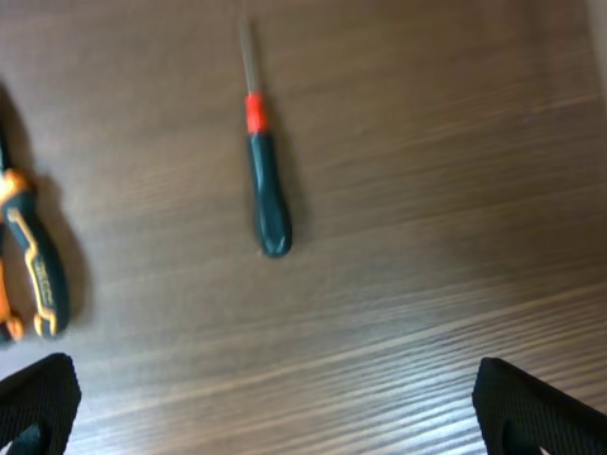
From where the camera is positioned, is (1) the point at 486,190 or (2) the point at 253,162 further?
(1) the point at 486,190

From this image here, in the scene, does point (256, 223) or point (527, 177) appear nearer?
point (256, 223)

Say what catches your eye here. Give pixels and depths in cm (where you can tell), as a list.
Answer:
- orange-and-black pliers (43, 268): 23.7 cm
- red band (257, 114)

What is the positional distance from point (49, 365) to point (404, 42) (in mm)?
260

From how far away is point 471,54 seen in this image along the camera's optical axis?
0.267 metres

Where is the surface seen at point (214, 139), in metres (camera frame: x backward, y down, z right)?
(-0.258, -0.056, -0.057)

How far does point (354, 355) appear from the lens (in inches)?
10.88

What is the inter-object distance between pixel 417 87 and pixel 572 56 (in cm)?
10.2

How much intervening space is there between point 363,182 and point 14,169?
0.222 meters

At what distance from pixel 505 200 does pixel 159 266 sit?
0.753ft

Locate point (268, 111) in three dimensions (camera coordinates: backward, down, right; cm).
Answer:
(-26.0, -7.4, -2.2)

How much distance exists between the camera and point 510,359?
285mm

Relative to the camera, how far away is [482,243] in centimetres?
27.7

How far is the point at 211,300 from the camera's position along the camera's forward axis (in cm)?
26.6

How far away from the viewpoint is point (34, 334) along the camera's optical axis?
0.258 m

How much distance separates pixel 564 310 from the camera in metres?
0.286

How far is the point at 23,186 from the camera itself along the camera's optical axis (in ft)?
0.781
